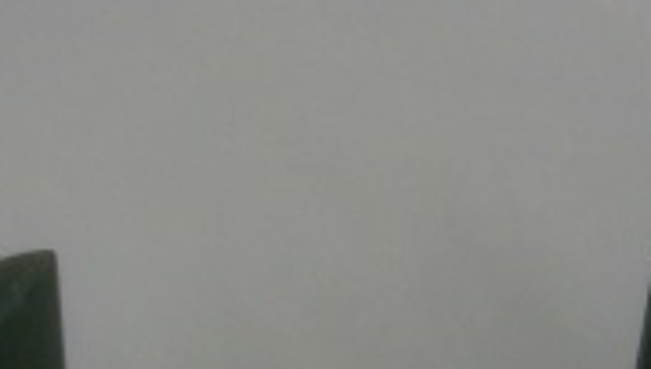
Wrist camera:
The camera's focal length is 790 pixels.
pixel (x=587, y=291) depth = 21.8 centimetres
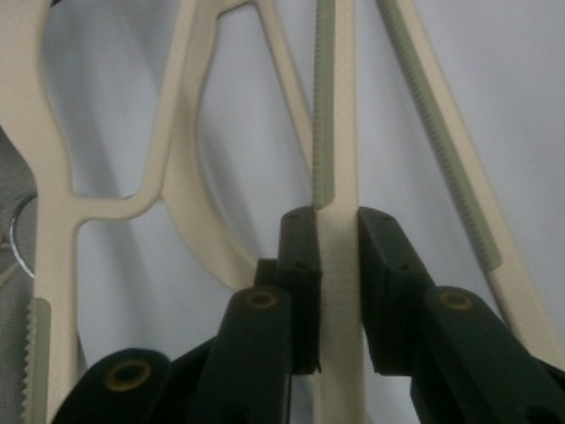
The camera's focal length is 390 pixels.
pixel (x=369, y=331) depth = 8.0 centimetres
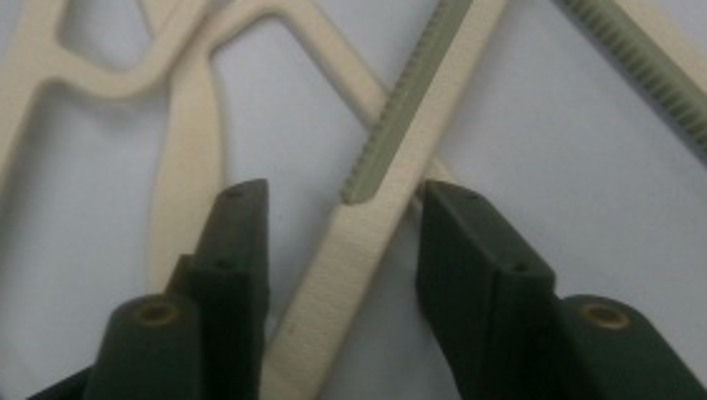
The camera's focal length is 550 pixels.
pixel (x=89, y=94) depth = 11.3 centimetres
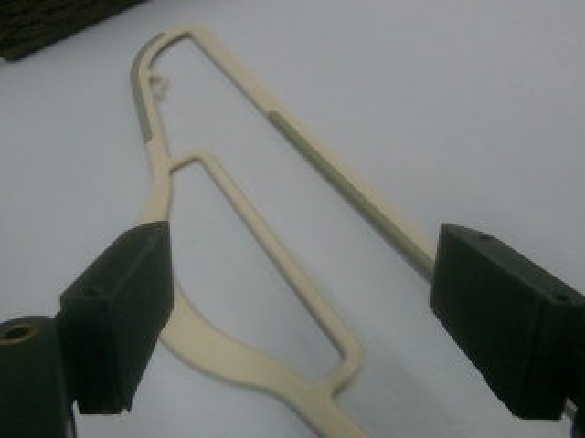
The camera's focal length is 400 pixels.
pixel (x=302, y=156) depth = 23.3 centimetres
